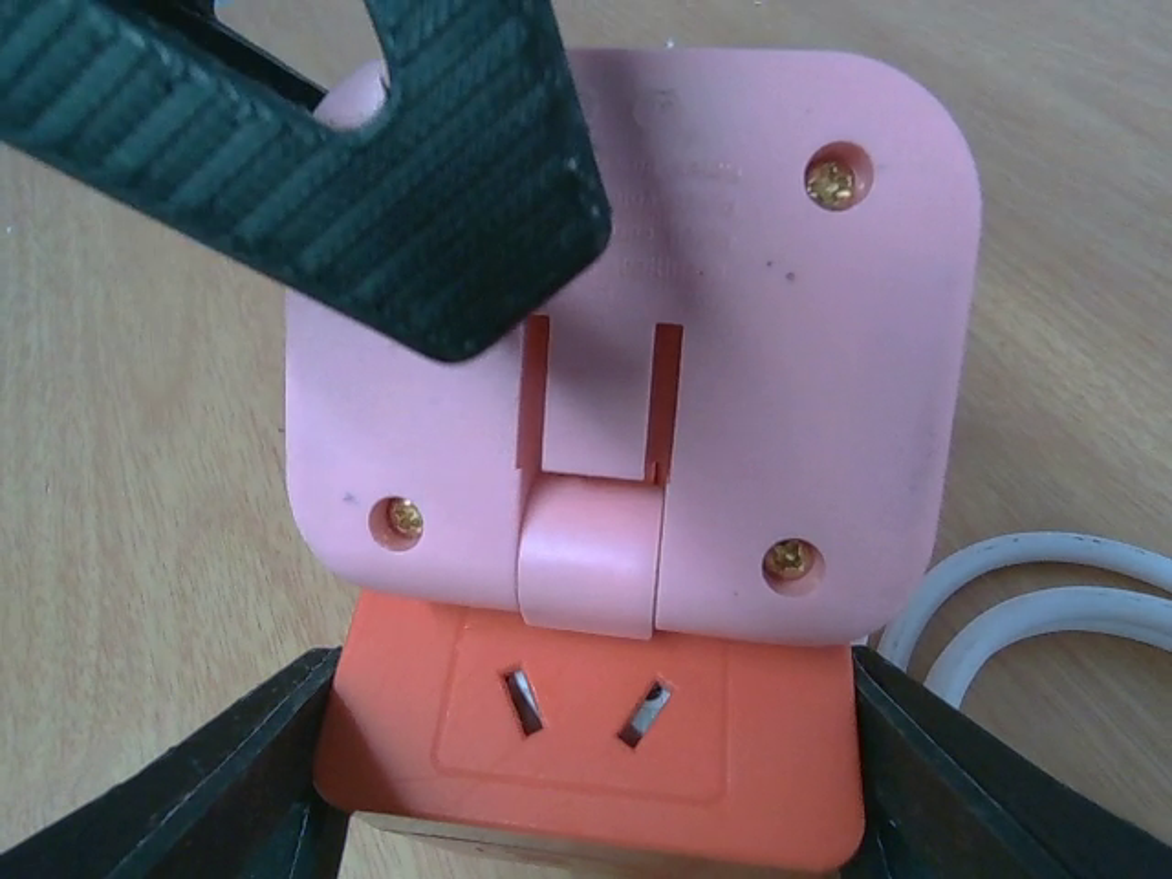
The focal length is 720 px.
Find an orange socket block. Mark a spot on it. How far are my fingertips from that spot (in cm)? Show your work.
Where the fingertips would meet: at (585, 689), depth ≈ 9.5 cm
Orange socket block: at (586, 751), depth ≈ 7.4 cm
Forward = object depth − fingertip depth = 7.4 − 9.5 = -2.1 cm
Right of the fingertips ≈ 0.0 cm
Down from the fingertips ≈ -0.1 cm
Distance = √(forward² + right² + down²) = √((-2.1)² + 0.0² + (-0.1)²) = 2.1 cm
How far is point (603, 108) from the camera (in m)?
0.064
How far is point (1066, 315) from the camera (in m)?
0.221
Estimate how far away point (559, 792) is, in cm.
7.3
